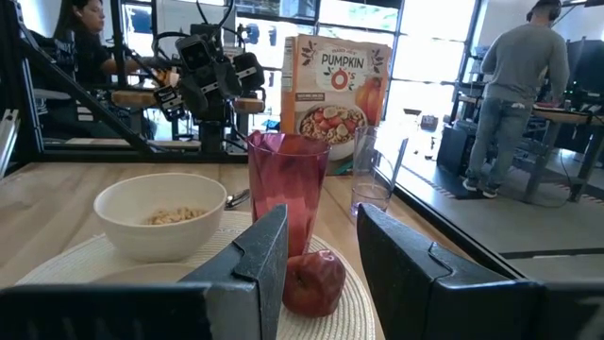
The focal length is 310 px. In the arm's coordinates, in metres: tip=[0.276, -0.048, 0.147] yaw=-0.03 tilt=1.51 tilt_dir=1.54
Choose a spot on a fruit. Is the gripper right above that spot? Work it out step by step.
Fruit: pixel (315, 275)
Where the gripper would land: below the picture
Gap right in the picture ≈ 0.013 m
Gap up in the picture ≈ 0.091 m
Picture right, in the arm's axes = (cos(yaw), sin(yaw)) = (cos(-0.03), sin(-0.03)) = (1.000, -0.030)
Picture up, in the arm's axes = (-sin(yaw), cos(yaw)) = (0.030, 1.000)
Move = gap right × picture right + gap up × picture up = 0.013 × (1.000, -0.030) + 0.091 × (0.030, 1.000) = (0.016, 0.091) m
Goal = tip + move = (0.276, -0.048) + (0.016, 0.091) = (0.292, 0.043) m
Distance to move = √(0.016² + 0.091²) = 0.092 m
Lined up (within 0.02 m)? 0.092 ≥ 0.02, so no
